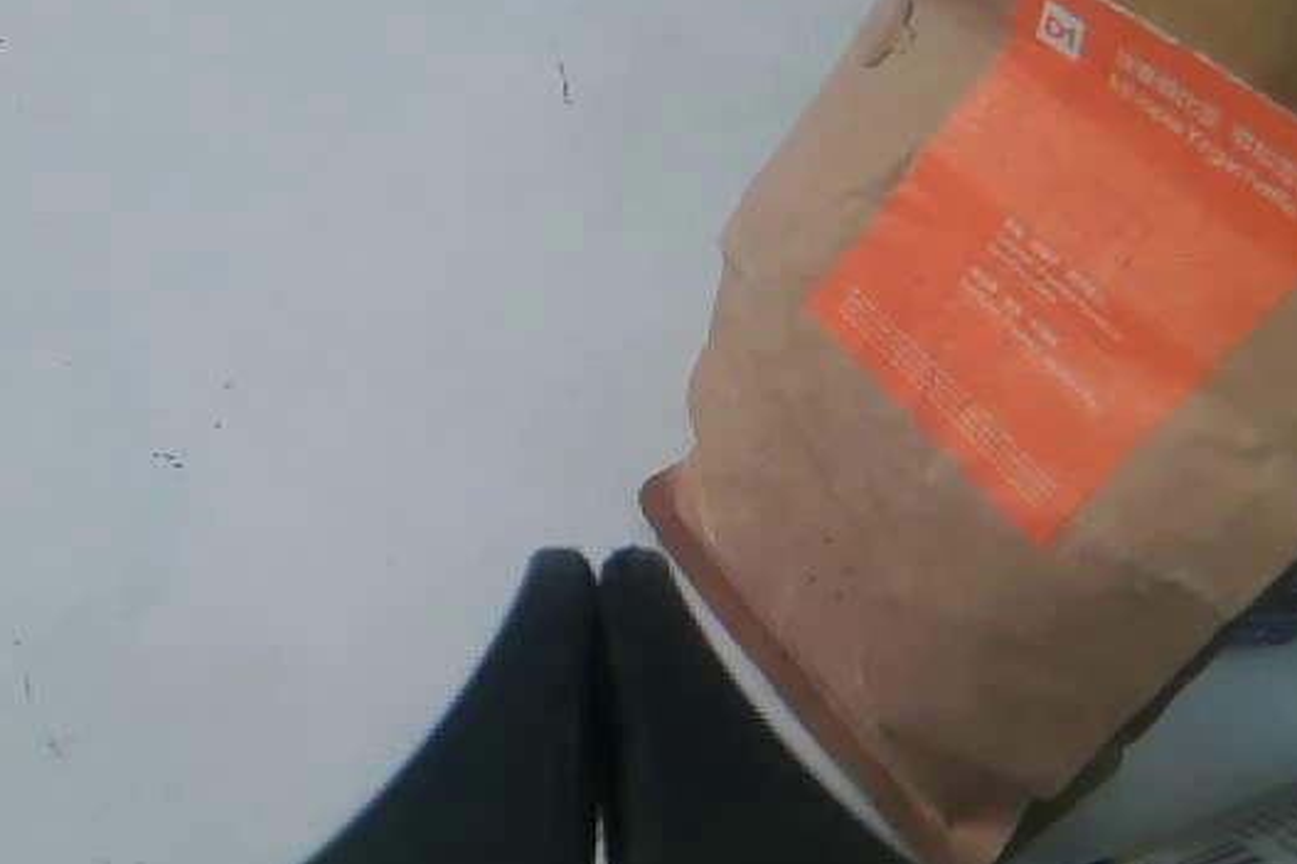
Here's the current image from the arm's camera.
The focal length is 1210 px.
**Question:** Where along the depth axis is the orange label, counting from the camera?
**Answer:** around 21.6 cm

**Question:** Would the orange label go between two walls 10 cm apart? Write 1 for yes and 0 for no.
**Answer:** 1

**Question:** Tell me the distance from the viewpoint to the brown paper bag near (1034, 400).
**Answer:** around 22.8 cm

